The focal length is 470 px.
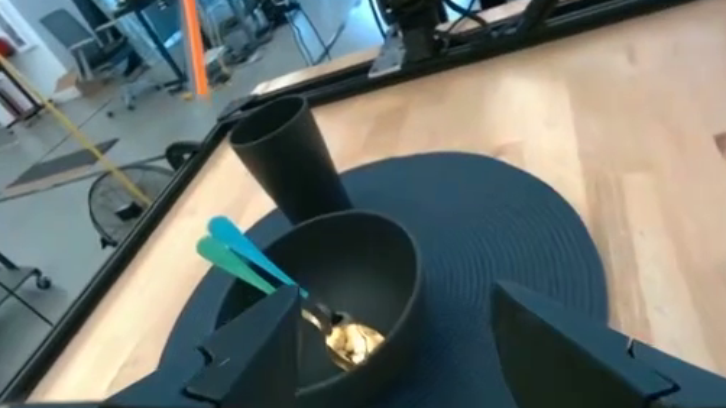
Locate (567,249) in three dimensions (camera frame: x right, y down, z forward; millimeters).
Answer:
(145, 33, 335)

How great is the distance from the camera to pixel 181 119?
4022 millimetres

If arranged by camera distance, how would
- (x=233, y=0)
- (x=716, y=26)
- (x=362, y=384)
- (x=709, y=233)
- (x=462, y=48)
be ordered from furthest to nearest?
(x=233, y=0) → (x=462, y=48) → (x=716, y=26) → (x=709, y=233) → (x=362, y=384)

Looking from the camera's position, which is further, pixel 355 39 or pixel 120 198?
pixel 355 39

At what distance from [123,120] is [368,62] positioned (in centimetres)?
479.3

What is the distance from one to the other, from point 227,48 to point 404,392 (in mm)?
4917

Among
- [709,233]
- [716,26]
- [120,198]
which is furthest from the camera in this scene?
[120,198]

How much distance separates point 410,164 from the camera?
0.50 meters

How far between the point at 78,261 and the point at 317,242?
2902 millimetres

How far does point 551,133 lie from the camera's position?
454 mm

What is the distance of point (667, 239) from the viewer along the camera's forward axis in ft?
1.04

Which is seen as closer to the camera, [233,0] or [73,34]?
[233,0]

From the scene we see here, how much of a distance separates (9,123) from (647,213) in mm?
7280

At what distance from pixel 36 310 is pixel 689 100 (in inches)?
117.76

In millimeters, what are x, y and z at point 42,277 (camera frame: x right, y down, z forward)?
(-1919, 437, 2713)

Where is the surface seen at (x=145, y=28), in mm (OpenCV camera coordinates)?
(-2058, -1660, 4385)

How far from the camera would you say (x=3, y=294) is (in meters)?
2.60

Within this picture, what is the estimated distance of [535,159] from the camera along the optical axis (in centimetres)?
43.3

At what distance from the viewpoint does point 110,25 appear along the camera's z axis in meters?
5.11

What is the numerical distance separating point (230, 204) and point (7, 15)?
6307 millimetres

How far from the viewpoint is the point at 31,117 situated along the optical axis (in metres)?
6.10

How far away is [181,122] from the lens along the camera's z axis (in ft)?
12.97

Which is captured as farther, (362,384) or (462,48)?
(462,48)
